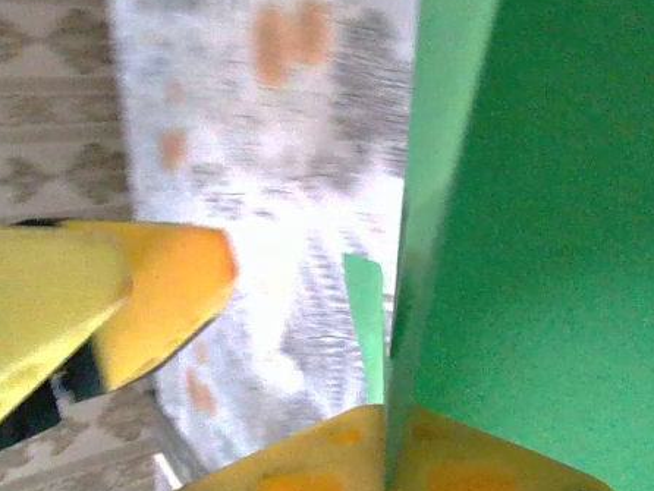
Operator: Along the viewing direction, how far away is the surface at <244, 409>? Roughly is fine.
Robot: From the lens, the surface at <244, 409> is about 40 centimetres away.
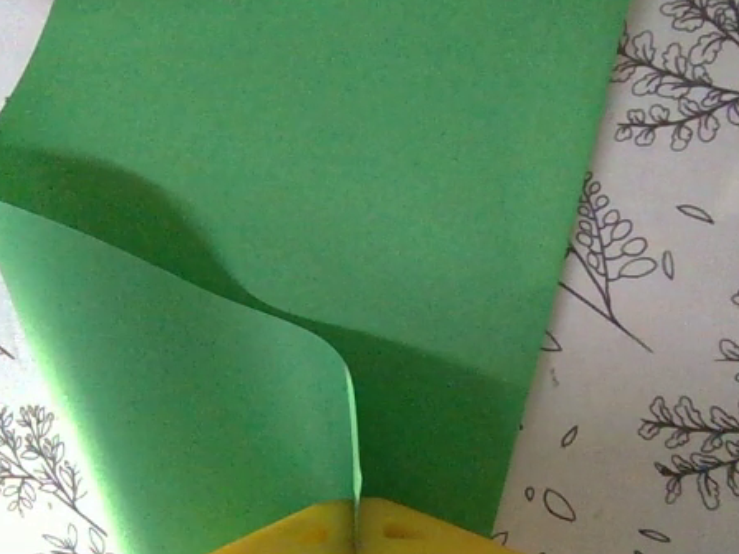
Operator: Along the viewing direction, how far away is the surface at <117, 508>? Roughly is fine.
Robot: From the lens, the surface at <117, 508> is about 10 centimetres away.
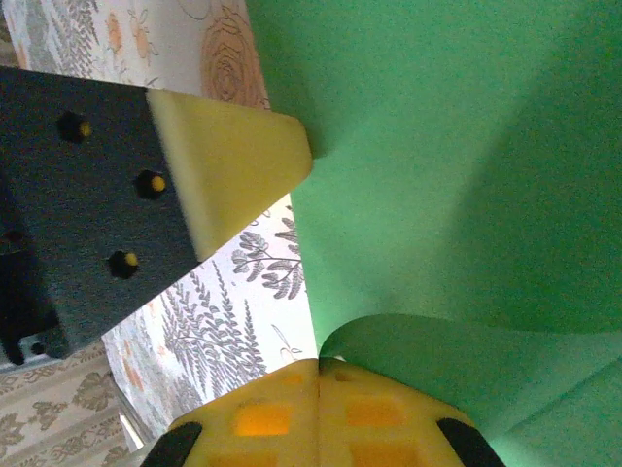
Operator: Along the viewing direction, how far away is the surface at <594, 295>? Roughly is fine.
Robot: From the lens, the surface at <594, 295> is about 6 centimetres away.
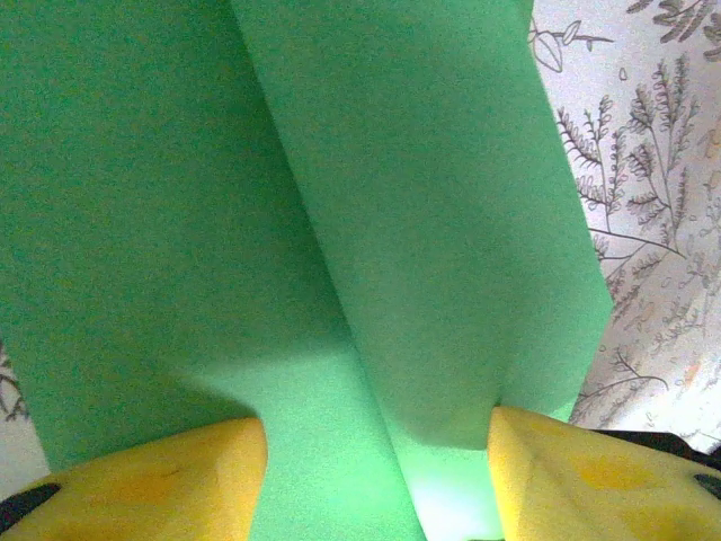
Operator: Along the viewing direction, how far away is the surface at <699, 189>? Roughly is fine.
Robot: From the lens, the surface at <699, 189> is about 16 centimetres away.
